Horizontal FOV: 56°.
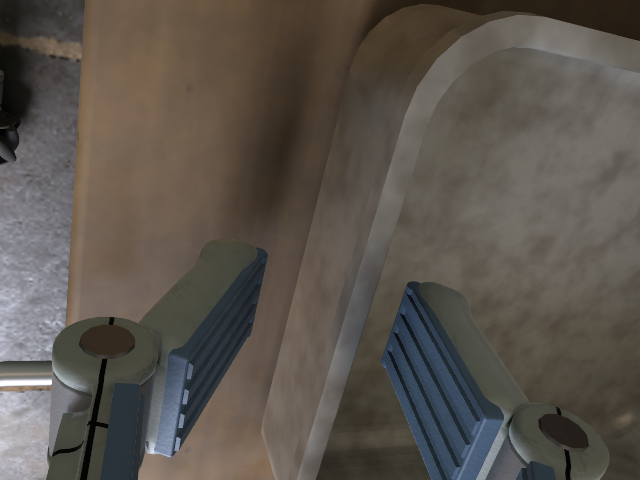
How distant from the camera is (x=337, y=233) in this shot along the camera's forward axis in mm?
125

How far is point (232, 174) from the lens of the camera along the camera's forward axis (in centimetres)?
13.4

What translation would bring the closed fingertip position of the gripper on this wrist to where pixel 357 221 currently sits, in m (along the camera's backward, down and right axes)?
(0.009, -0.023, 0.006)

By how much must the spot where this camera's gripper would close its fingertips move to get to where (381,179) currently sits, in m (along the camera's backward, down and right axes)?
(0.024, -0.030, 0.009)

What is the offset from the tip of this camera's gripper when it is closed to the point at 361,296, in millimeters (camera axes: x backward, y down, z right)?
(15, -9, 6)

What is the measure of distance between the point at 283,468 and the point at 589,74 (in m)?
0.123

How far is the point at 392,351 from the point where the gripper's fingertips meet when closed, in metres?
0.018

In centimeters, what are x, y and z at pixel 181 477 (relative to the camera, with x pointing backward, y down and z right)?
(-17.5, 7.0, -4.1)

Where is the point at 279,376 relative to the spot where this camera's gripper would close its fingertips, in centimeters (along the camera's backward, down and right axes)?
(-2.9, 1.6, -1.2)

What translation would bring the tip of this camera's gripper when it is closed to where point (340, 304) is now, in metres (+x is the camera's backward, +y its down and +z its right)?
(0.012, -0.007, 0.003)

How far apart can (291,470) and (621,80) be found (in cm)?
12.5

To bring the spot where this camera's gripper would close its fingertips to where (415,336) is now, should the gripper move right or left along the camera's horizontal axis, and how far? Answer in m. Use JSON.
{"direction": "right", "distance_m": 0.018}

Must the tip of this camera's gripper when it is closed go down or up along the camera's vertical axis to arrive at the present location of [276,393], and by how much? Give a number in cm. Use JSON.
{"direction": "down", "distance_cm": 2.1}

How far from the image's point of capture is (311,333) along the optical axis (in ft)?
0.443

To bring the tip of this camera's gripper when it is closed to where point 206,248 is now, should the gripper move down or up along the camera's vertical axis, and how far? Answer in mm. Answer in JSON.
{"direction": "up", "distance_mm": 18}

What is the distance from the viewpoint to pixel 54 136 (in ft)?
2.843

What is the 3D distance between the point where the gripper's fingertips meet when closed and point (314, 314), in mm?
9

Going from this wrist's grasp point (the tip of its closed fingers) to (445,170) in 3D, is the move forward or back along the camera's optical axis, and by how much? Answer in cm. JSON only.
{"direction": "forward", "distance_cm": 2.3}

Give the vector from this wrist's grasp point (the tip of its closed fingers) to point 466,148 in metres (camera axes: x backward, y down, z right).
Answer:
(-0.022, -0.042, 0.035)

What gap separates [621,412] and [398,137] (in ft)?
0.590
